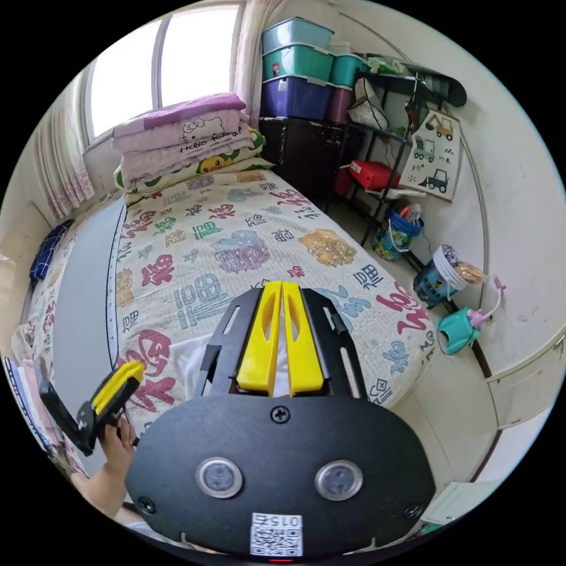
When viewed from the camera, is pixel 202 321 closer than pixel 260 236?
Yes

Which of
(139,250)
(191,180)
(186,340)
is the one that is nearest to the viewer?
(186,340)

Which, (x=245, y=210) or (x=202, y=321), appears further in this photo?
(x=245, y=210)

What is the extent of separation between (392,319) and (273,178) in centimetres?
141.6

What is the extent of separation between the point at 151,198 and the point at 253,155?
1.044 m

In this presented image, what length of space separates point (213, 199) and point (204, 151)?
532 millimetres

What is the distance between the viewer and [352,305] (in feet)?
2.027

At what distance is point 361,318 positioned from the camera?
1.923 ft

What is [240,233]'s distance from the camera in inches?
32.48

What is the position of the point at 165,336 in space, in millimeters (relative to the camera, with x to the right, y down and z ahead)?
(-456, 174, 527)

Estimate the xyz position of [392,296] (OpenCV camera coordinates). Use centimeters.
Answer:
(47.9, 2.3, 64.9)

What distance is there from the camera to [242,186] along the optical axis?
1.144 metres

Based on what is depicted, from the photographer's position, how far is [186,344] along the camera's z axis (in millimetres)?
519

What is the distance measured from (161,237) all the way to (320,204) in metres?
2.351

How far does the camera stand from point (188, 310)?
1.929ft

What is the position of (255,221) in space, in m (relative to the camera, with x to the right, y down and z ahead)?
(-0.165, -0.389, 0.883)

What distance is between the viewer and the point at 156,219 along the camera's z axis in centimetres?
88.1

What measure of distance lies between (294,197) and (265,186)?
0.298 metres

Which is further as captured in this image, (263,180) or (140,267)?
(263,180)

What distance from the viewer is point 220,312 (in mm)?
591

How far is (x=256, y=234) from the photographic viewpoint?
824 millimetres

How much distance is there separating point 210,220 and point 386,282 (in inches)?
39.73

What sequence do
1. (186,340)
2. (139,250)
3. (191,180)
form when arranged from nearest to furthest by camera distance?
1. (186,340)
2. (139,250)
3. (191,180)
